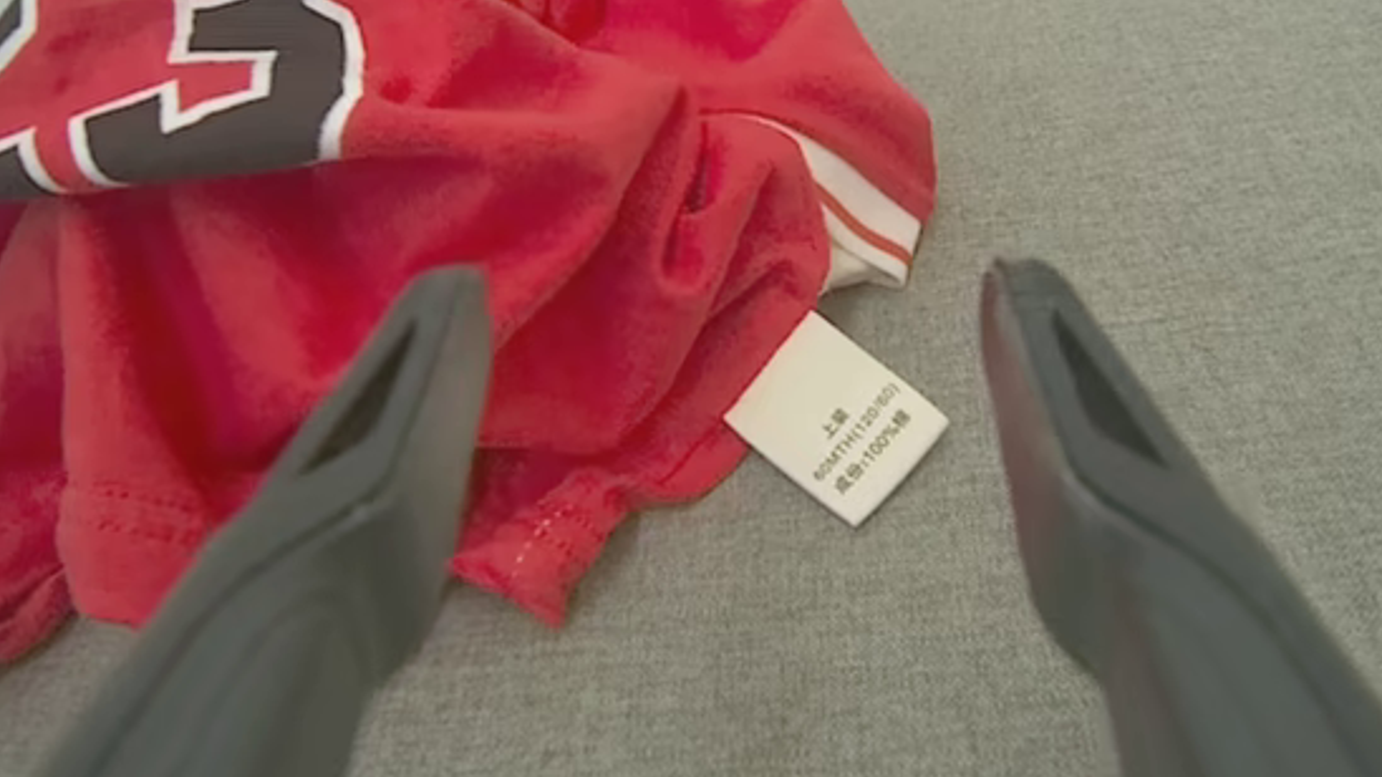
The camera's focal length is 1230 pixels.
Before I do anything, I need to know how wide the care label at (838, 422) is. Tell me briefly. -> My estimate is 3.3 cm.
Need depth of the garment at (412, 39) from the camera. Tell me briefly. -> 19.6 cm, roughly.
